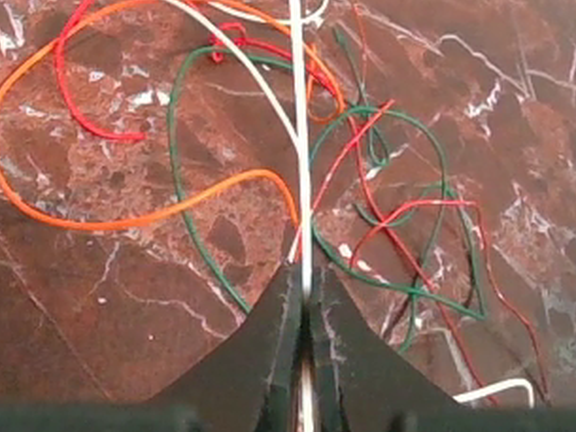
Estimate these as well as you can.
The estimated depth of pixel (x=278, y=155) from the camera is 11.2 inches.
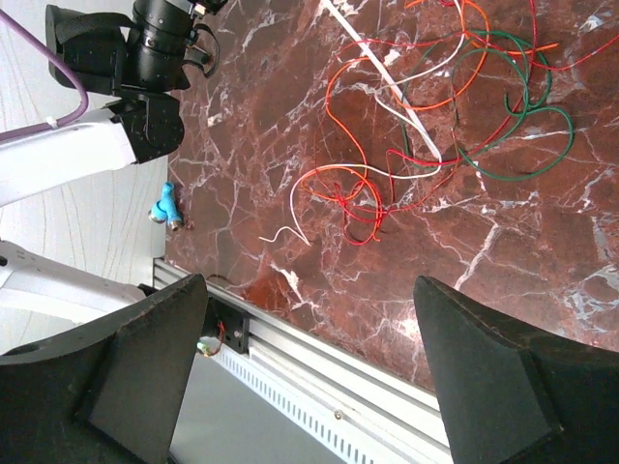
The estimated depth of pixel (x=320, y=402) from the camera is 18.4 inches.
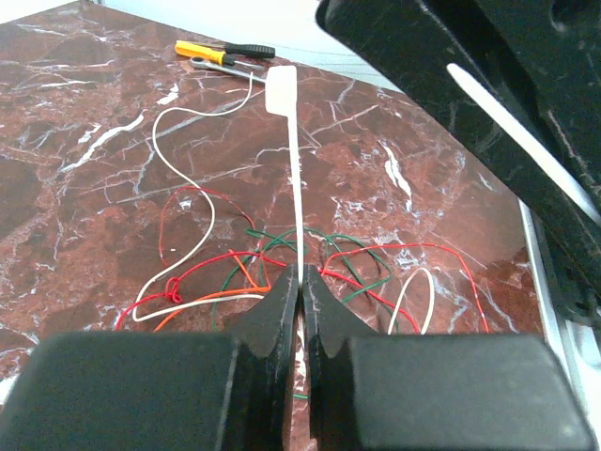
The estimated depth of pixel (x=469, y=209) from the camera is 14.9 inches.
